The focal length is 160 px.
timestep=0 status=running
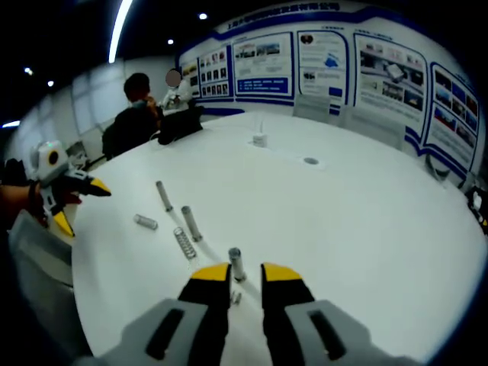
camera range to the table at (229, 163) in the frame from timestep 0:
392 mm.
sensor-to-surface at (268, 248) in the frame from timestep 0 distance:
197 mm.
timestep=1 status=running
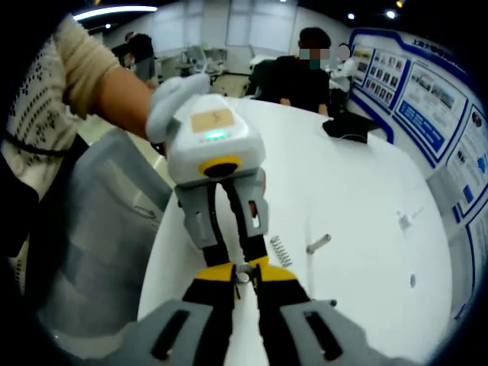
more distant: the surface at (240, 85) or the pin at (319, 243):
The surface at (240, 85).
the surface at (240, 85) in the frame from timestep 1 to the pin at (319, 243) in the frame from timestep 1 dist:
3756 mm.
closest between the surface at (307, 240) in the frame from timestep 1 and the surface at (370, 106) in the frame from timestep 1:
The surface at (307, 240) in the frame from timestep 1.
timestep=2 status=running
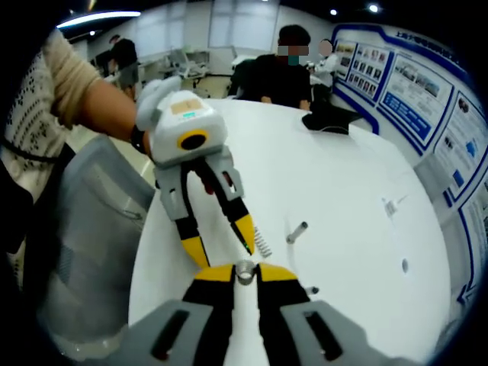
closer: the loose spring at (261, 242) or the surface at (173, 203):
The surface at (173, 203).
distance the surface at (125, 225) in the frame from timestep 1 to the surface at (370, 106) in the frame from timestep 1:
3616 mm.
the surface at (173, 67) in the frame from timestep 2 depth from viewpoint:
2424 mm.
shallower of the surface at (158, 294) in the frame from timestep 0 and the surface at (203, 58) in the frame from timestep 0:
The surface at (158, 294) in the frame from timestep 0.
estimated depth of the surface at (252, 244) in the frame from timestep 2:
172 mm.
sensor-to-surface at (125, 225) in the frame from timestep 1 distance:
222 mm.
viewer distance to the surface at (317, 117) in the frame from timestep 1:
576 mm.
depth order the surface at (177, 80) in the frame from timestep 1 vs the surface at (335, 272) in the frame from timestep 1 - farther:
The surface at (335, 272) in the frame from timestep 1.
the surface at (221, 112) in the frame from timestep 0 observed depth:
3067 mm.
